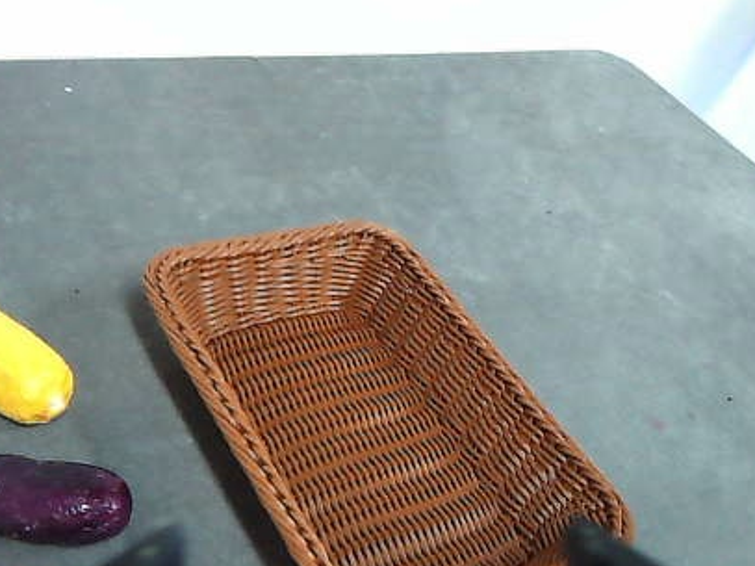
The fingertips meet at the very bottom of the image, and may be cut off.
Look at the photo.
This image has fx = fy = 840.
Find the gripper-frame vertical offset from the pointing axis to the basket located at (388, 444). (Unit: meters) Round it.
0.16 meters down.
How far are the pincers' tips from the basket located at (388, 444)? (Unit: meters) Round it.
Roughly 0.41 meters.
